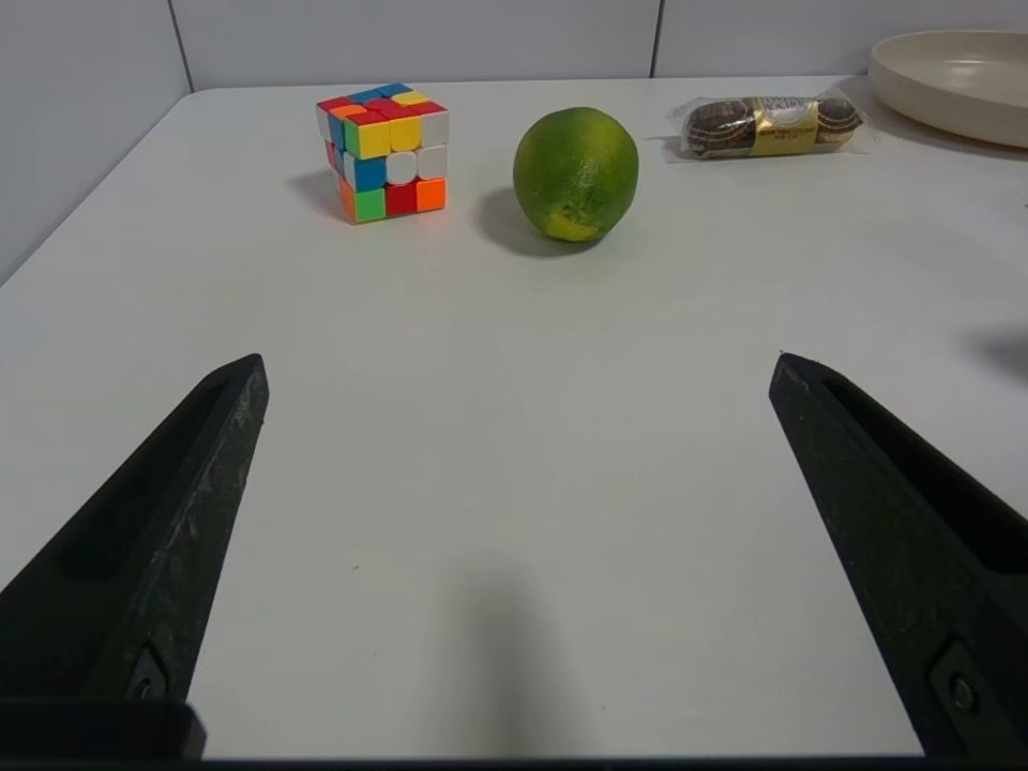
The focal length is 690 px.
Input: Let's figure out how wide the fruit at (575, 171) is.
Output: 63 mm.
